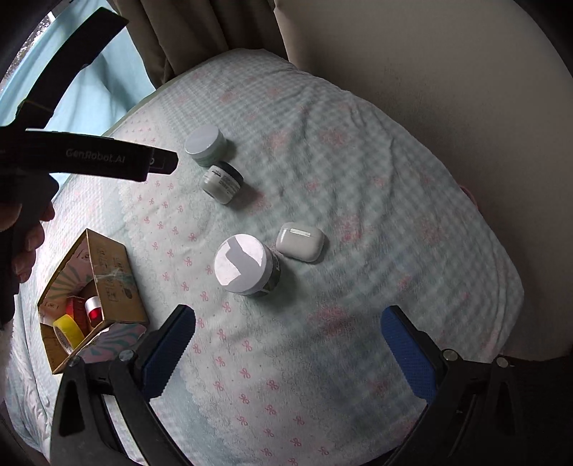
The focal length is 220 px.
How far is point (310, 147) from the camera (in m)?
0.32
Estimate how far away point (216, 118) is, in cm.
38.3
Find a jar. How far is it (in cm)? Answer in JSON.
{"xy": [245, 266], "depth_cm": 23.8}
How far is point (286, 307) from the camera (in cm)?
26.2
